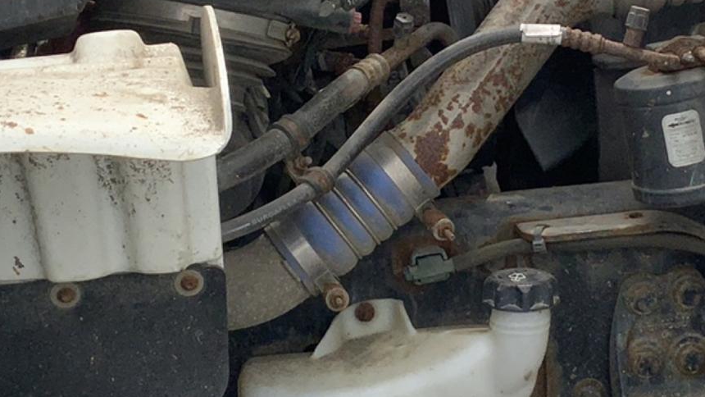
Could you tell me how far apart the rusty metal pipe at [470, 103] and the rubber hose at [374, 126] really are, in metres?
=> 0.104 m or so.
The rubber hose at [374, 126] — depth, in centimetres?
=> About 196.1 cm from the camera.
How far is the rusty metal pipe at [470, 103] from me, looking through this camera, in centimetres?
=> Roughly 199.9 cm from the viewpoint.
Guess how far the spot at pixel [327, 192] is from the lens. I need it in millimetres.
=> Approximately 1950 mm.
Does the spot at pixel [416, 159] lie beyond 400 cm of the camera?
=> no
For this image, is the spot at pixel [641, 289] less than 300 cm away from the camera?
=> yes
